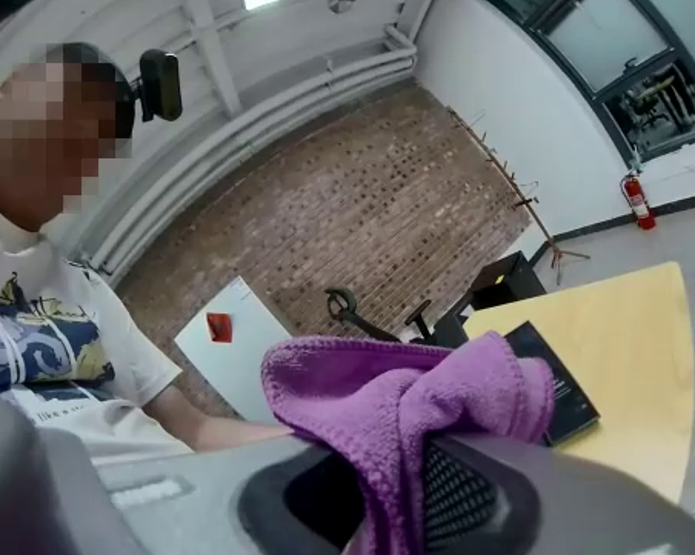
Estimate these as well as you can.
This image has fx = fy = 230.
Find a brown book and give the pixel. I can't find the brown book in this picture.
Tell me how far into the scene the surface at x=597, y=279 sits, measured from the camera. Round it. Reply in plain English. The surface at x=597, y=279 sits 4 ft from the camera.
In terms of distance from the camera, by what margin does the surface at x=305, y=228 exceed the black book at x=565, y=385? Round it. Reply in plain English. The offset in depth of the surface at x=305, y=228 relative to the black book at x=565, y=385 is 6 ft.
